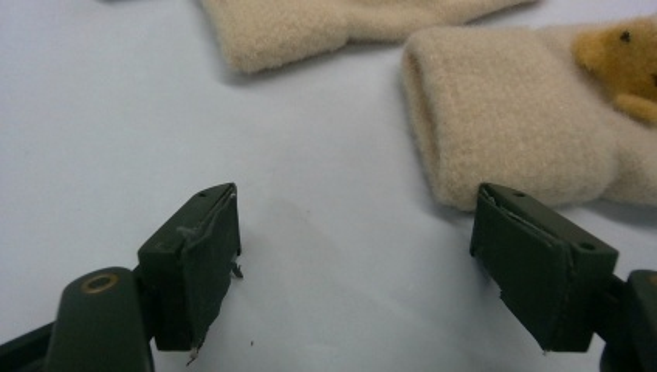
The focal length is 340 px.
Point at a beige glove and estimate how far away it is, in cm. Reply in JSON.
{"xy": [512, 132], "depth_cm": 9.9}
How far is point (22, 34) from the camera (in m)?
0.154
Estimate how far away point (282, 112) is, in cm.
13.0
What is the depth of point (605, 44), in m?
0.117
